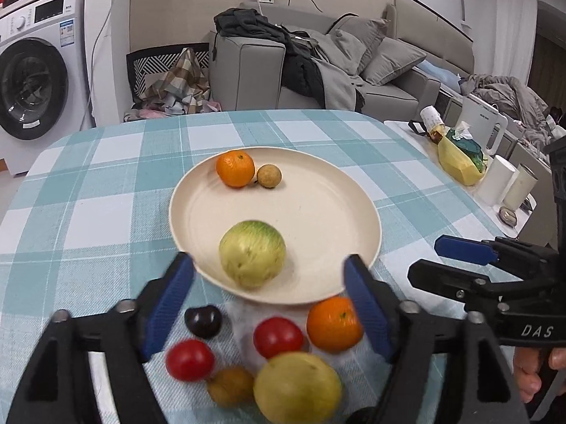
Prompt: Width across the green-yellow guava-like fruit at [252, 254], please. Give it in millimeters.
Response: 46 mm

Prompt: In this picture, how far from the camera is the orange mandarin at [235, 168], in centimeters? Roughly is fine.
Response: 25 cm

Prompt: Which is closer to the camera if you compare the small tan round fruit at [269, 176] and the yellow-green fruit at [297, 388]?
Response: The yellow-green fruit

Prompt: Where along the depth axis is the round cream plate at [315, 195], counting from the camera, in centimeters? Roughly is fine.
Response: 27 cm

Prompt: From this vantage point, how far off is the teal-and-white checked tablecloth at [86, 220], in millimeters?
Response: 206 mm

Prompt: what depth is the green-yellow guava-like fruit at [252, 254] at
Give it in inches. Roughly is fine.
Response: 6 in

